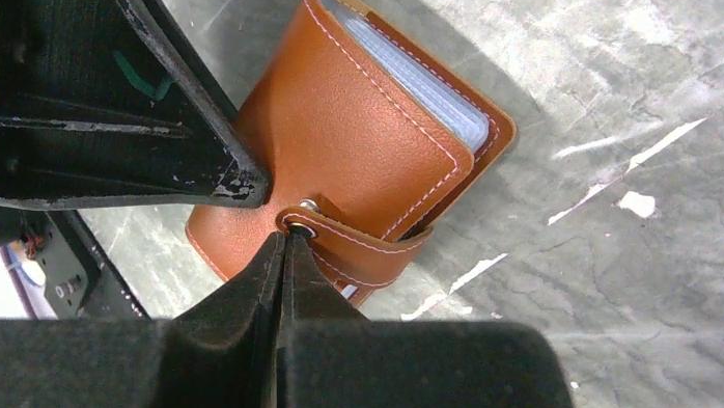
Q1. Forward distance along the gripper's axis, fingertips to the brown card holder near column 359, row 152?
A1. 0.007 meters

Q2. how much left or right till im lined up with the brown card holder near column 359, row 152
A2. 0.021 meters right

